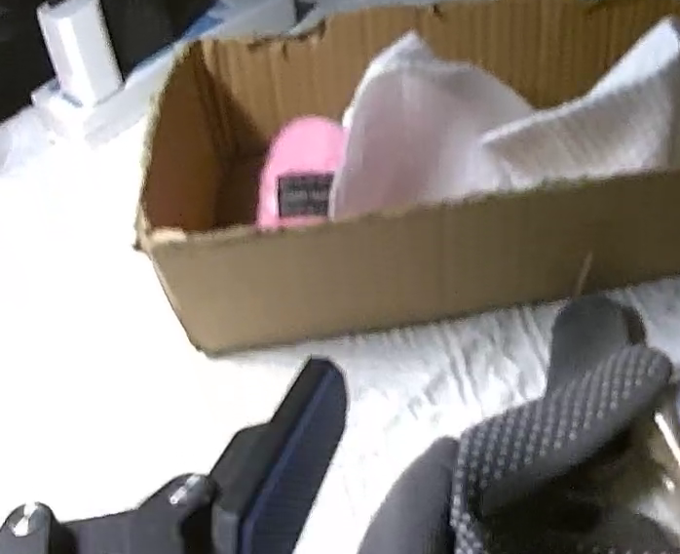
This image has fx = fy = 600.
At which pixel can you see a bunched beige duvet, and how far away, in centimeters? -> This image doesn't seem to have a bunched beige duvet in it.
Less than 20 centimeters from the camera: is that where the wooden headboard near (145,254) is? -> I can't tell, because I don't see any wooden headboard.
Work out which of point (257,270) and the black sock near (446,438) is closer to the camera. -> No black sock in view, so I can't say.
In terms of distance to the camera, which is greater: point (407,335) or the grey dotted glove near (545,527)? -> Point (407,335), I'd say.
What is the depth value of the white tablecloth near (28,332)? -> About 24.2 centimeters.
